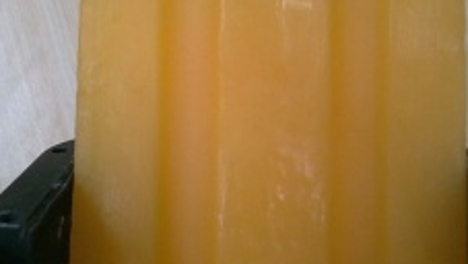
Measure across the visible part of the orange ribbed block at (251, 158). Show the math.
True size ≈ 6.6 cm
Edge pixels: (77, 158), (464, 158)
Apparent size = 464 - 77 = 387 px
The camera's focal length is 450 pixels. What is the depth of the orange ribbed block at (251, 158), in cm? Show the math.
Distance from the camera = focal length × true size / apparent size = 450 × 6.6 / 387 = 7.7 cm
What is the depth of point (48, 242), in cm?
6.8
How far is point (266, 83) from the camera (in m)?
0.07
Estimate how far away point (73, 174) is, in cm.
7.9
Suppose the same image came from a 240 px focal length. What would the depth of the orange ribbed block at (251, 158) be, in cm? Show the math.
Distance from the camera = focal length × true size / apparent size = 240 × 6.6 / 387 = 4.1 cm
